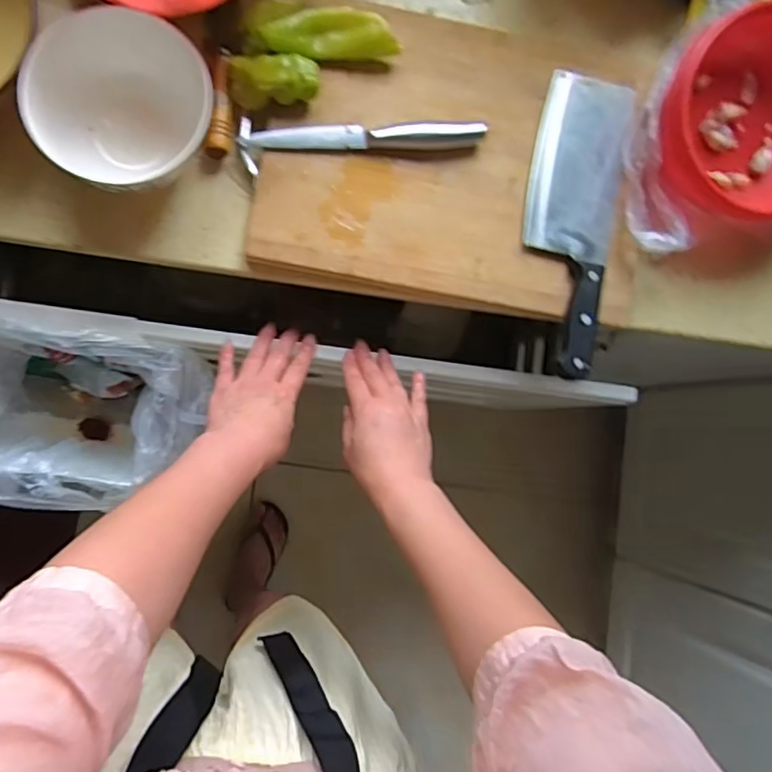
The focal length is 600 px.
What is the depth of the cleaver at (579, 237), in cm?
54.1
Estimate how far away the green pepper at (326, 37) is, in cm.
52.6
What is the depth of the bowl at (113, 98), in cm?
50.1
